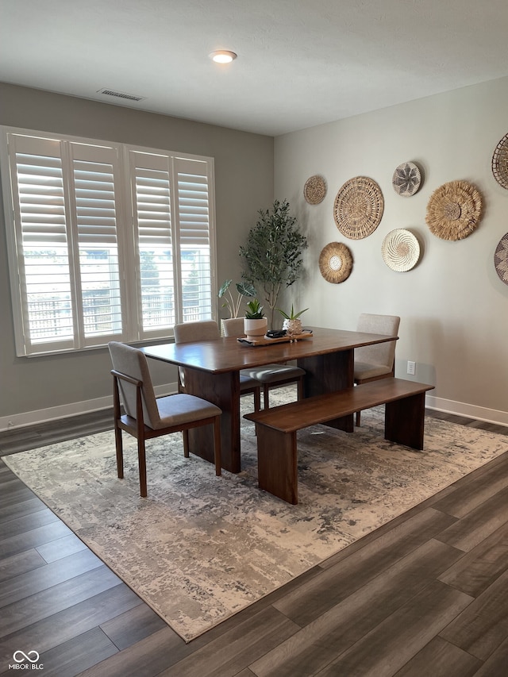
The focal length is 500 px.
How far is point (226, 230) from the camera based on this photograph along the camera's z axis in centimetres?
552

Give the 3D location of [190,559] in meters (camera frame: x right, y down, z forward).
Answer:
(-0.30, 1.04, 2.33)

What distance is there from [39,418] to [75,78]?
2.81 meters

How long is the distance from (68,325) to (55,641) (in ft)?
9.83

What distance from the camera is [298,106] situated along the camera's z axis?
15.3 ft

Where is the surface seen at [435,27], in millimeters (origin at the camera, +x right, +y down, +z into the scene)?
(1107, -1900, 3027)

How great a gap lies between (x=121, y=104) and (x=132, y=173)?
598 millimetres

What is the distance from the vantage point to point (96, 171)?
4.45m

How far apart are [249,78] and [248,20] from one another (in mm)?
1001

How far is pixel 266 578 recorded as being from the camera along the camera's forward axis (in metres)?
2.17

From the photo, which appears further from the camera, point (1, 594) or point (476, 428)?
point (476, 428)

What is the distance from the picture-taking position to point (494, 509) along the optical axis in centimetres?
274

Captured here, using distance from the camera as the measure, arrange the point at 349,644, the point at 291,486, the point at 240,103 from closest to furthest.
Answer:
the point at 349,644
the point at 291,486
the point at 240,103

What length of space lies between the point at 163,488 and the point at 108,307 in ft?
7.03

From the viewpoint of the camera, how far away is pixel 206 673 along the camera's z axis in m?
1.68

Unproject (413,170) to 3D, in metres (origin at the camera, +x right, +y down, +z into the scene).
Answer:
(1.46, -1.54, 4.53)

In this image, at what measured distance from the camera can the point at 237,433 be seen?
3.24 m

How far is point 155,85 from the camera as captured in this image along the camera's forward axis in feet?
13.1

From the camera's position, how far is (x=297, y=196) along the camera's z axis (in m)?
5.71

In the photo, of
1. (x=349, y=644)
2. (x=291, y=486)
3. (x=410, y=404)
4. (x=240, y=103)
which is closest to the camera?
(x=349, y=644)

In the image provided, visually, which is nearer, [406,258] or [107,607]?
[107,607]

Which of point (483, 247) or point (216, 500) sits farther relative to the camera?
point (483, 247)

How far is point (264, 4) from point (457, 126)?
2254mm
